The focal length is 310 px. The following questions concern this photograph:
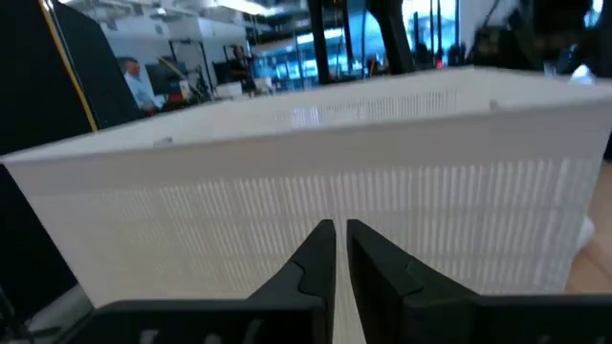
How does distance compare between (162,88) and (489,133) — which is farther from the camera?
(162,88)

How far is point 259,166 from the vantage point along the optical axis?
0.17 meters

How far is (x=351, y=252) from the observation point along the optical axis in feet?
0.31

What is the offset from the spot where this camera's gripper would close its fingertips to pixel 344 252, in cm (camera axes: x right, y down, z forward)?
(1.0, 2.5, 6.6)

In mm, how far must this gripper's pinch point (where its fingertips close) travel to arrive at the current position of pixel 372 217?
60

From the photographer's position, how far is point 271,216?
0.18 m

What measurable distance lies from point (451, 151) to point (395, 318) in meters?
0.10

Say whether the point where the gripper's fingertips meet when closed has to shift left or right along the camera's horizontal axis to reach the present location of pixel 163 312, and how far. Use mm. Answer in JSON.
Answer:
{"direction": "left", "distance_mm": 27}

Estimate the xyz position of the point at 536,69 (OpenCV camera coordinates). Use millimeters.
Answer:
(282, -131, 378)

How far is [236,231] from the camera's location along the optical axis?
18.7 cm

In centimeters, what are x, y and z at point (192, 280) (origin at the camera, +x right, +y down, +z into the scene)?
(-8.0, 7.3, 21.3)

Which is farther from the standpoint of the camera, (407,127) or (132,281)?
(132,281)

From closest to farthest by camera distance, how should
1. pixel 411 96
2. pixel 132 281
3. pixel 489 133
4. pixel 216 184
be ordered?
pixel 489 133
pixel 216 184
pixel 132 281
pixel 411 96

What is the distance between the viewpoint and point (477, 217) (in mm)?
152

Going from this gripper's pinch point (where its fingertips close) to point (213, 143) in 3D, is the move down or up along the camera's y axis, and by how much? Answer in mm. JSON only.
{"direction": "up", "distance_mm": 36}

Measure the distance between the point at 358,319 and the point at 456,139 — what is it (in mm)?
122

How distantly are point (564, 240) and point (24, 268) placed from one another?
227.6 cm

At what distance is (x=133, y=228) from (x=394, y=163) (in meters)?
0.17

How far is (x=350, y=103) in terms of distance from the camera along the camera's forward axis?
0.43 metres

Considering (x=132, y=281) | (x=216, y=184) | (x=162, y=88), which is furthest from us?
(x=162, y=88)

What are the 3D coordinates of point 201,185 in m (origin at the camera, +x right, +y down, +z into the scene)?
(-0.062, 0.006, 0.179)

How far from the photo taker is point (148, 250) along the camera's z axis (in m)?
0.21

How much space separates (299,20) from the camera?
4.83m

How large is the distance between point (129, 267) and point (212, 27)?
17.423 feet

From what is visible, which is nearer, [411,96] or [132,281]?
[132,281]

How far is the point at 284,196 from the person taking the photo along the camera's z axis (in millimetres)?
170
